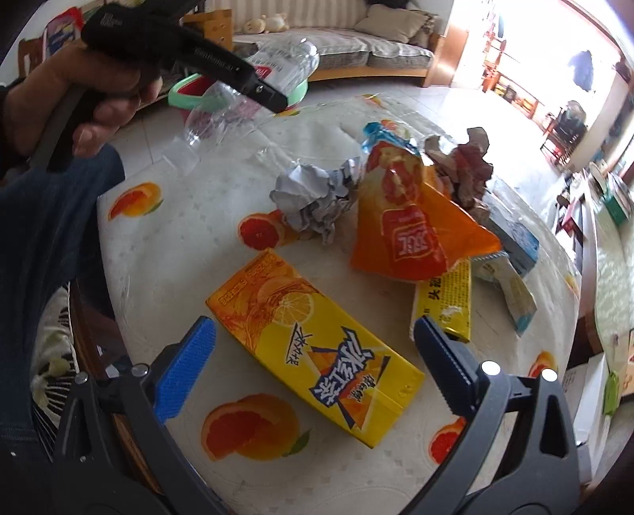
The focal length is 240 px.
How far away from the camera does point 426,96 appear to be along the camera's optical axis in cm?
158.1

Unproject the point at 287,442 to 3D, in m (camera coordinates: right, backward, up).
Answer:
(-0.018, -0.121, -0.127)

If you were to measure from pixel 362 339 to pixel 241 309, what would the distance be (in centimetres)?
7.1

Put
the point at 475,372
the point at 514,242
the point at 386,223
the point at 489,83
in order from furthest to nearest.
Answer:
the point at 489,83
the point at 514,242
the point at 386,223
the point at 475,372

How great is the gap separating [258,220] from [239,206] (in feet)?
0.083

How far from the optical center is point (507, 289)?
174 millimetres

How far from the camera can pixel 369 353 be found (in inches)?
4.92

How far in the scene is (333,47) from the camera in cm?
96.0

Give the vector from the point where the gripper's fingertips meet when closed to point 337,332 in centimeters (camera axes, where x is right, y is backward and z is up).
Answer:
(1.1, -0.1, -1.0)

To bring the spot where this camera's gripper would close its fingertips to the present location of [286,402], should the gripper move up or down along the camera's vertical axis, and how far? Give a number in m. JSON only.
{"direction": "down", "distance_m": 0.065}

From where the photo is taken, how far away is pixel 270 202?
0.729 feet

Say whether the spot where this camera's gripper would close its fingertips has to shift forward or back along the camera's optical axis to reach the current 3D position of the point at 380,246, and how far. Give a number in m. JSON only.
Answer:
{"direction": "forward", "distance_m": 0.029}

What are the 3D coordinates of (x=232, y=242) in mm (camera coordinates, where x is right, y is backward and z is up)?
(-69, -196, 5)

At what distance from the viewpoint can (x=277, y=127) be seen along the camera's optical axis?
0.956 ft

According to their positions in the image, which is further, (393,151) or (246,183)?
(246,183)

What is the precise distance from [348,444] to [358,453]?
0.010 metres

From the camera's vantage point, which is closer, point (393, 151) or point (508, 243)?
point (393, 151)

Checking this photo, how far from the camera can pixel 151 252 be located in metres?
0.181

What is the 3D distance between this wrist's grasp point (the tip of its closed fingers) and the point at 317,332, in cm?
1.0

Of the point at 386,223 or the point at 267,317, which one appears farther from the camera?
the point at 386,223

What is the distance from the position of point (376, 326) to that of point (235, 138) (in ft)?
0.862

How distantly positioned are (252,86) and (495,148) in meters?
1.935

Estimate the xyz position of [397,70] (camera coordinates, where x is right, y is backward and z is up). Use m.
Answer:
(0.603, -1.373, 1.311)

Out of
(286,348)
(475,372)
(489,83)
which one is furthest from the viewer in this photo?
(489,83)

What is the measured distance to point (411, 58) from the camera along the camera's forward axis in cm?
129.5

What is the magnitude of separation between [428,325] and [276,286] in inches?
3.41

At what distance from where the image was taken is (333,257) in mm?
199
